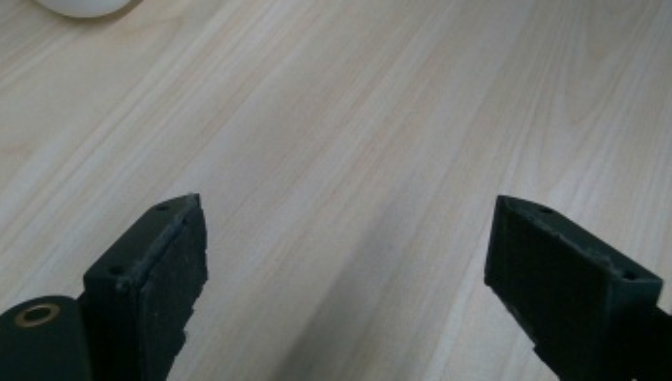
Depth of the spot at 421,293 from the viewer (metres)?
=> 0.146
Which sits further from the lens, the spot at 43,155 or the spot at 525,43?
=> spot at 525,43
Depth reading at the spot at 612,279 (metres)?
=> 0.066
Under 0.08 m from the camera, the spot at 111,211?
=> No
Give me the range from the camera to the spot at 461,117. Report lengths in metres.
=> 0.180
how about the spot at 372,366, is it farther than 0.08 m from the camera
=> Yes
